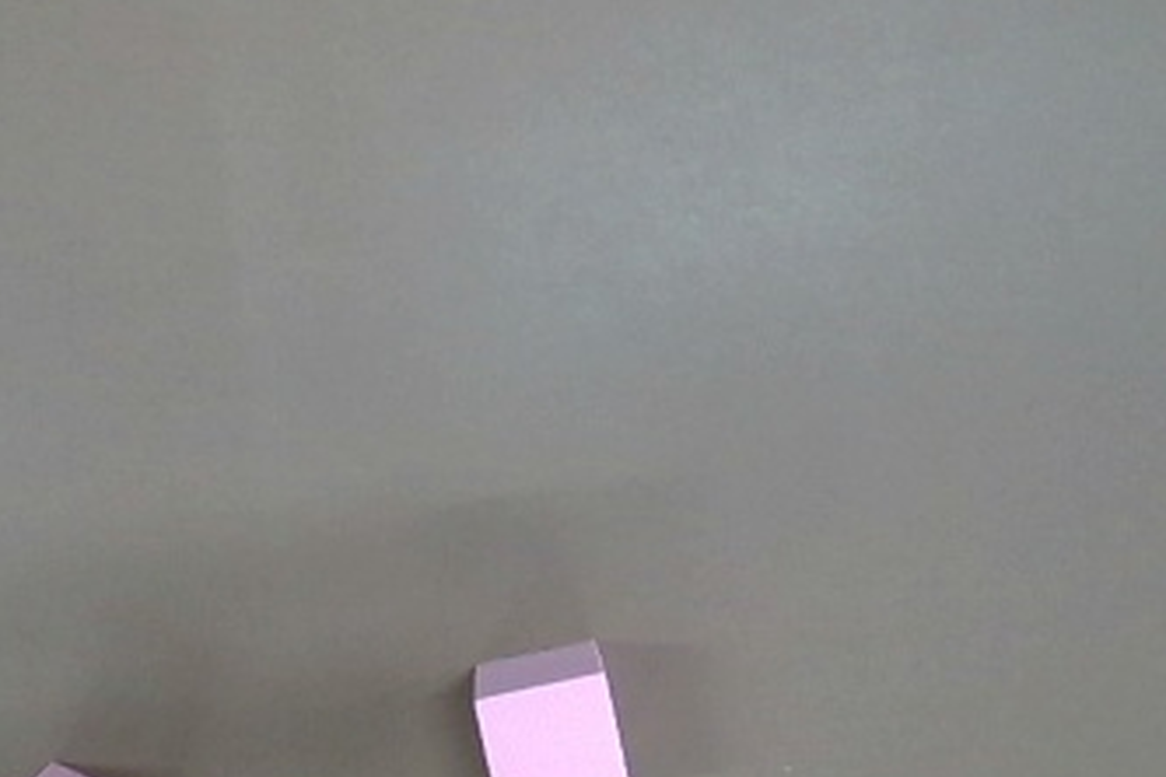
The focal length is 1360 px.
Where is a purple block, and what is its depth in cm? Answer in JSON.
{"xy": [540, 705], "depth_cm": 60.4}
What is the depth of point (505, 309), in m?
0.657
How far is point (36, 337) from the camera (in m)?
0.661
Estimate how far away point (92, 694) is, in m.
0.668
